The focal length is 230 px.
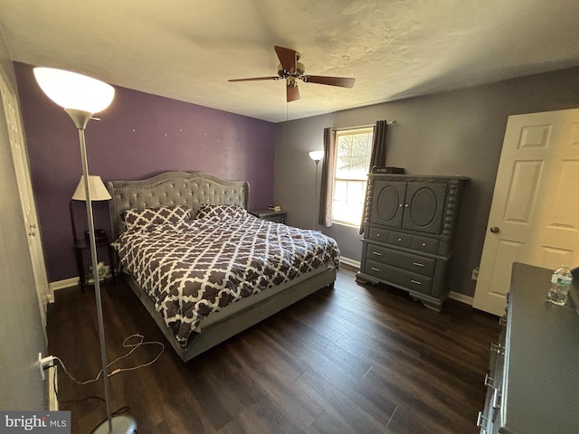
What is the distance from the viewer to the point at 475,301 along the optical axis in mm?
2656

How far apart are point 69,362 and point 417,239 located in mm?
3428

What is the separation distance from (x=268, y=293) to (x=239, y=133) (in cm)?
311

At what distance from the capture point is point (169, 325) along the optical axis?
1.71 meters

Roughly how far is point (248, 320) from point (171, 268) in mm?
809

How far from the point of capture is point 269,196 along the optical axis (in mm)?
4992

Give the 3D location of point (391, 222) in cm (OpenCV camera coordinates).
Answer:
(129, 7, 294)

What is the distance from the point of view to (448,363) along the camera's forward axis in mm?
1876

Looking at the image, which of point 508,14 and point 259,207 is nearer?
point 508,14

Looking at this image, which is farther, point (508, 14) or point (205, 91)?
point (205, 91)

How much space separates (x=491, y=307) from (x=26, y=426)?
3558 millimetres

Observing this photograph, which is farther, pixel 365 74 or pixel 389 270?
pixel 389 270

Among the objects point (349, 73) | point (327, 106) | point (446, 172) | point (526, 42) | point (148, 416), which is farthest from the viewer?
point (327, 106)

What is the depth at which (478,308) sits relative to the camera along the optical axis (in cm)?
264

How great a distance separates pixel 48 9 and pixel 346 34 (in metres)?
2.01

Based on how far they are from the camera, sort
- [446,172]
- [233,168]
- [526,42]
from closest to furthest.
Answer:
[526,42] < [446,172] < [233,168]

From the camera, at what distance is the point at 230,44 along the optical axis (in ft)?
6.15

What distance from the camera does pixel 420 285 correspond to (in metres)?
2.74

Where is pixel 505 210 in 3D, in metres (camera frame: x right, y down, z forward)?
(2.25, -0.07, 2.42)

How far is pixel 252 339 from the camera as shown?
6.84 ft

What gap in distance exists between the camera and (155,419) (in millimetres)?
1395

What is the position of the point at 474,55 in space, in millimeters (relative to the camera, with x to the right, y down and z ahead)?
(1539, -1343, 1934)

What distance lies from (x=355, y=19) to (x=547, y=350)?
200 cm
